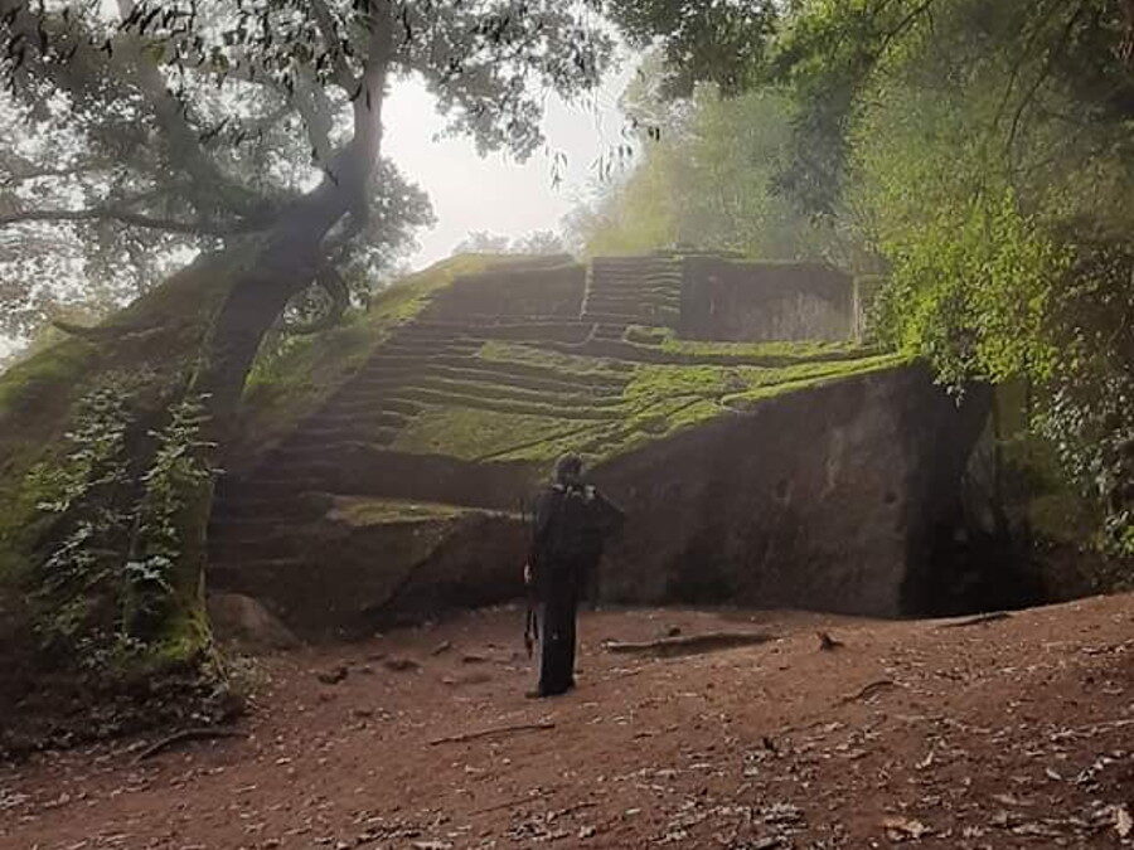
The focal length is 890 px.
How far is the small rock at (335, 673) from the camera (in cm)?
836.7
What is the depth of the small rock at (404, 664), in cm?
885.2
